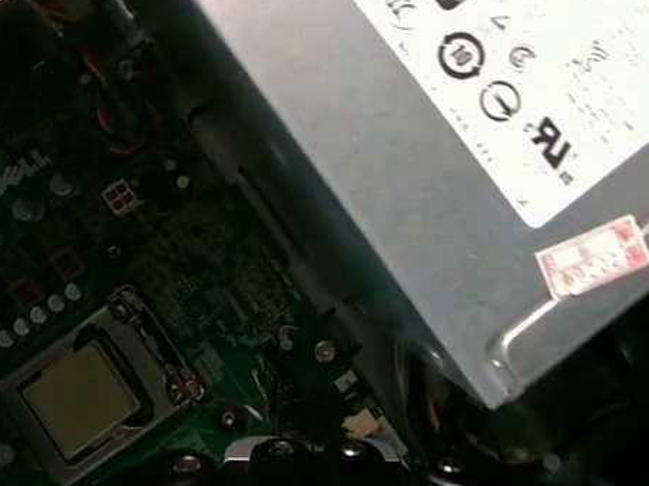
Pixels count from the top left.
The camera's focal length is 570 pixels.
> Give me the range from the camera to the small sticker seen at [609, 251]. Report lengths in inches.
Approximately 3.0 in
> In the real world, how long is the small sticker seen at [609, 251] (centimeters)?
Approximately 1.5 cm
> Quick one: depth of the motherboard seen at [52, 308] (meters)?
Approximately 0.204 m
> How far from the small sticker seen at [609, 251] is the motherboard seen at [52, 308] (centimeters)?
Approximately 18.3 cm
